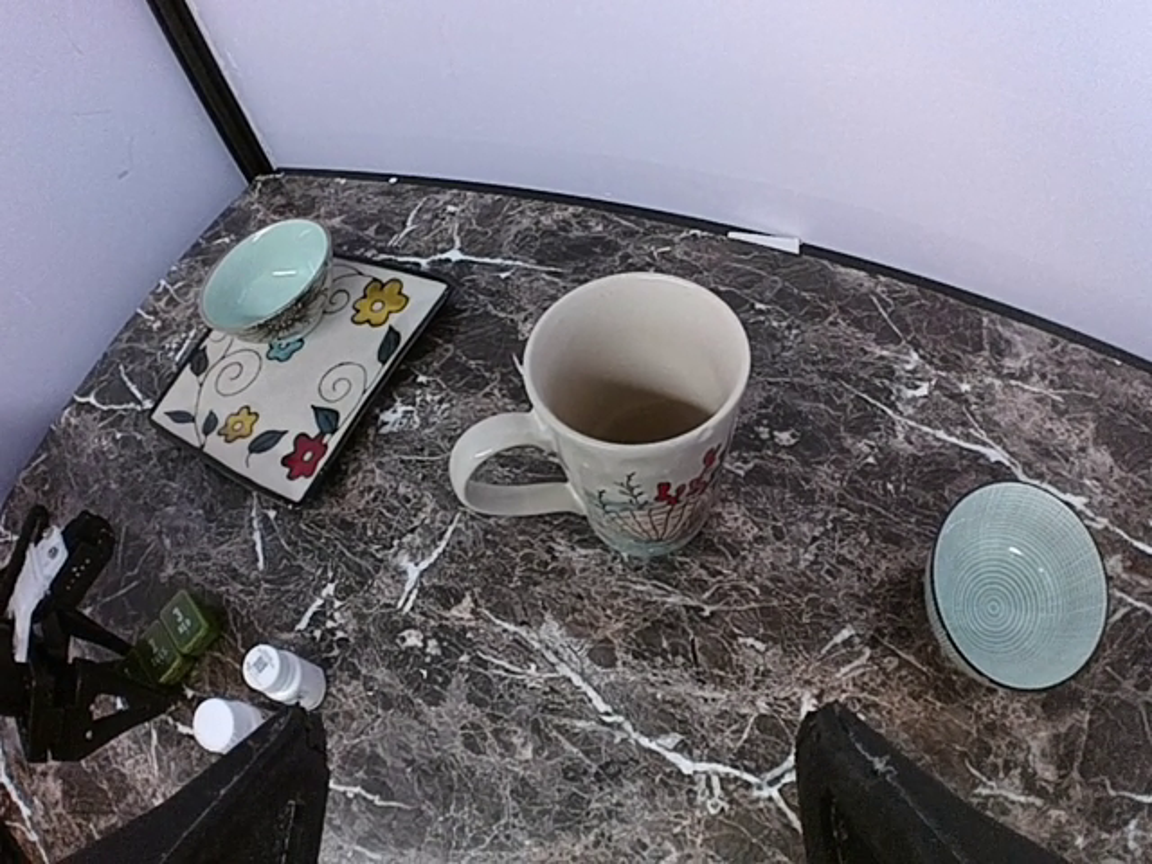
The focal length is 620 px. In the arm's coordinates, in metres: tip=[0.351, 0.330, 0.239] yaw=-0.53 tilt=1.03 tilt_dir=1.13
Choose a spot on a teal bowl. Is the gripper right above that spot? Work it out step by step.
Teal bowl: at (1014, 580)
Where the gripper would land: (625, 775)
Error right in the image: about 0.223 m
Error up in the image: about 0.073 m
Image right, in the arm's axes = (cos(yaw), sin(yaw)) = (cos(-0.53), sin(-0.53)) = (0.863, -0.506)
Image up, in the arm's axes = (-sin(yaw), cos(yaw)) = (0.506, 0.863)
Move = error right * image right + error up * image up = 0.223 * (0.863, -0.506) + 0.073 * (0.506, 0.863) = (0.229, -0.050) m
Target = tip + move = (0.351, 0.330) + (0.229, -0.050) = (0.580, 0.280) m
Distance to move = sqrt(0.229^2 + (-0.050)^2) = 0.234 m
Lined up (within 0.02 m)? 0.234 >= 0.02, so no
